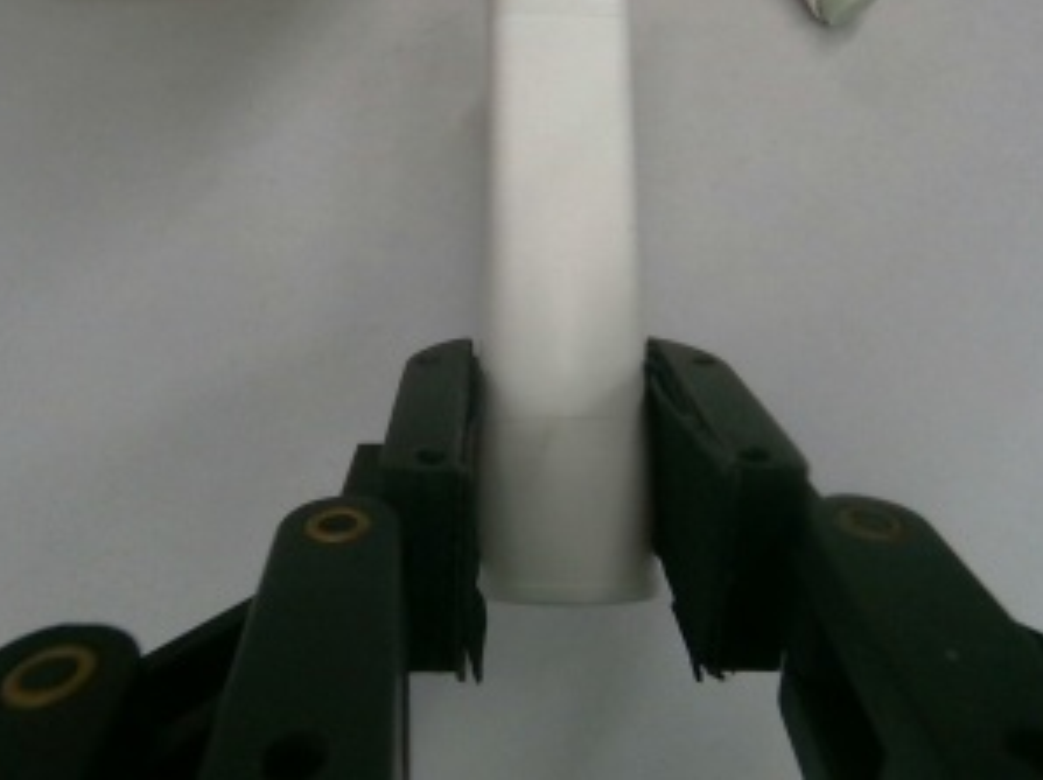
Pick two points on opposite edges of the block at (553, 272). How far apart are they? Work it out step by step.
Real size ≈ 1.6 cm
Opposite edges: (490, 273), (637, 271)
Apparent size = √((637 − 490)² + (273 − 271)²) = 147 px
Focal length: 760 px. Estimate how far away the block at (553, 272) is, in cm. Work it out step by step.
Depth = focal length × real size / apparent size = 760 × 1.6 / 147 = 8.3 cm
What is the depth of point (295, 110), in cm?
13.3
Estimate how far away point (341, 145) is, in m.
0.13
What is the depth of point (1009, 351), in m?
0.14
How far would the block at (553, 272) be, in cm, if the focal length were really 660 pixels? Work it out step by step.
Depth = focal length × real size / apparent size = 660 × 1.6 / 147 = 7.2 cm
